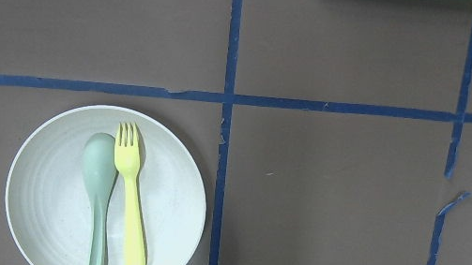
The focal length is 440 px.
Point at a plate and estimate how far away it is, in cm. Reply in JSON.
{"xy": [50, 199], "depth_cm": 44.8}
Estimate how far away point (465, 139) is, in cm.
44.9
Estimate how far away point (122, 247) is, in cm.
46.0
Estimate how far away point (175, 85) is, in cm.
43.4
